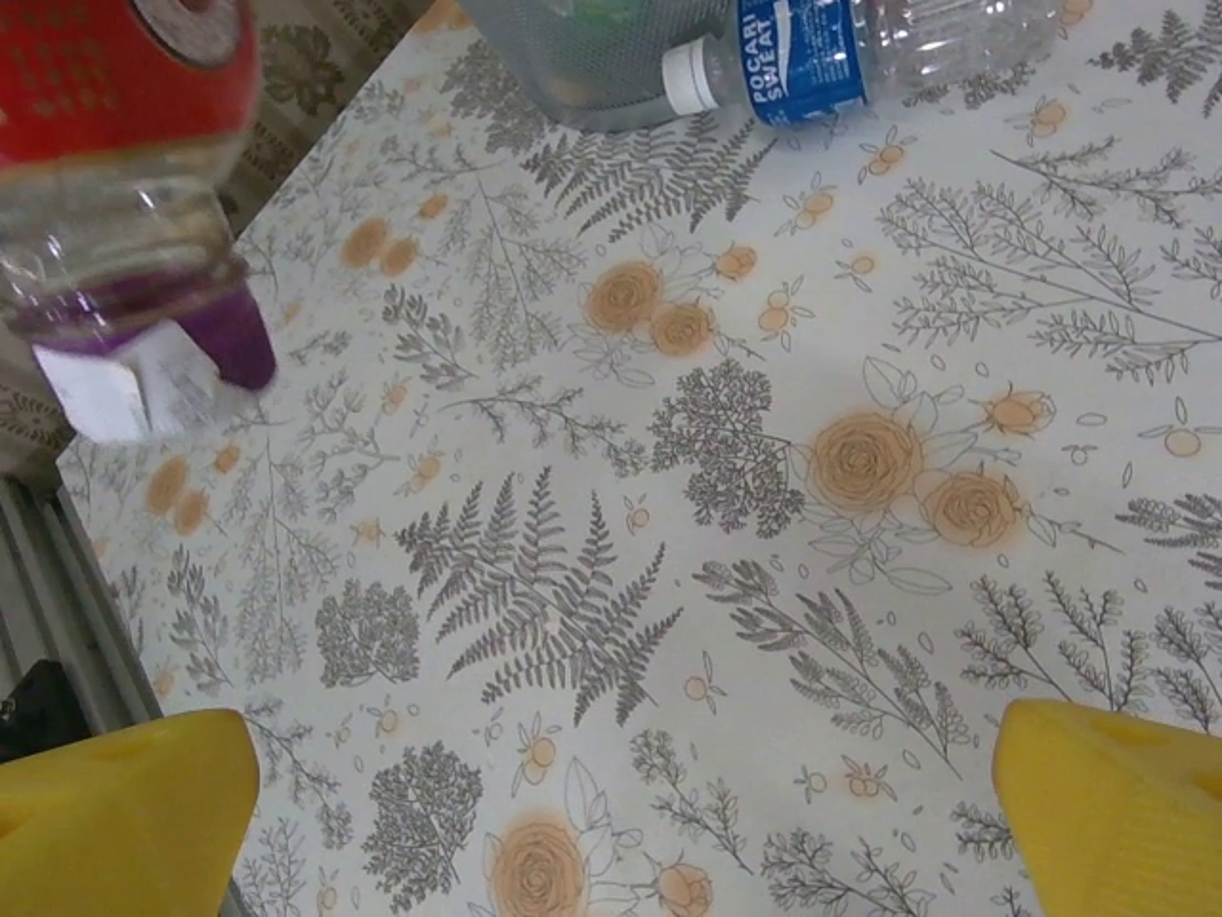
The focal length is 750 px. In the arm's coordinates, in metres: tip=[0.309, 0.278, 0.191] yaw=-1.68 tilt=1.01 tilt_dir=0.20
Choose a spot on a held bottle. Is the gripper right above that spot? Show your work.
Held bottle: pixel (125, 172)
Going straight down, the gripper lands at: (866, 809)
Gap right in the picture ≈ -0.039 m
Gap up in the picture ≈ 0.061 m
Picture right, in the arm's axes = (cos(yaw), sin(yaw)) = (cos(-1.68), sin(-1.68)) = (-0.109, -0.994)
Picture up, in the arm's axes = (-sin(yaw), cos(yaw)) = (0.994, -0.109)
Move = gap right × picture right + gap up × picture up = -0.039 × (-0.109, -0.994) + 0.061 × (0.994, -0.109) = (0.065, 0.032) m
New position = tip + move = (0.309, 0.278) + (0.065, 0.032) = (0.374, 0.310) m
Distance to move = √(0.065² + 0.032²) = 0.072 m
Lined up (within 0.02 m)? 0.072 ≥ 0.02, so no
